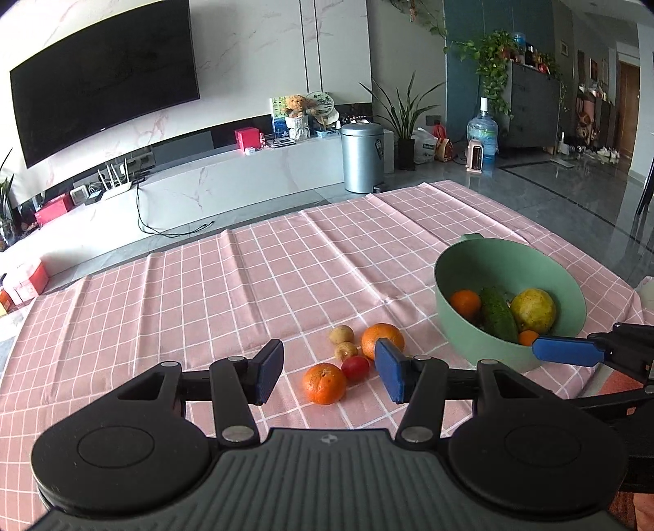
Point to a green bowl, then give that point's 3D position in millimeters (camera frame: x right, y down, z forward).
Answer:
(458, 327), at (128, 54, 278)

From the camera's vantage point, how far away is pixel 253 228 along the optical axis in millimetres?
626

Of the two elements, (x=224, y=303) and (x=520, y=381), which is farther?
(x=224, y=303)

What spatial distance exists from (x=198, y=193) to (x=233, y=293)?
1381 millimetres

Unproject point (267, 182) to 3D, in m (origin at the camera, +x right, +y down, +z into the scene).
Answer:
(-0.367, -0.542, 1.748)

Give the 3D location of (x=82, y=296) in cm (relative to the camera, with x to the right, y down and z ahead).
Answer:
(-50.0, 4.8, 47.0)

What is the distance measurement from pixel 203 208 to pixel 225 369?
175.9 centimetres

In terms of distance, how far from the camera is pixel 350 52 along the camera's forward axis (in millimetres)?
1711

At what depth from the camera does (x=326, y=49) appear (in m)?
1.64

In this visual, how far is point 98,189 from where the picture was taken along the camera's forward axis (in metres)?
1.47

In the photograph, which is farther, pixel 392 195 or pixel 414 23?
pixel 414 23

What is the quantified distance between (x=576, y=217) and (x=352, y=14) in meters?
2.03

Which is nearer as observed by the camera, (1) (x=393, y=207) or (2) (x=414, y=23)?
(1) (x=393, y=207)

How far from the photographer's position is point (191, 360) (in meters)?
0.35

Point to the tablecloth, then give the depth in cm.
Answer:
[245,286], 46.3 cm

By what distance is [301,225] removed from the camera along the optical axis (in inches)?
24.23

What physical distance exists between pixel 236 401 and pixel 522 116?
3.29 metres

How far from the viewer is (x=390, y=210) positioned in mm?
643

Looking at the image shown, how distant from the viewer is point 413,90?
2054 millimetres
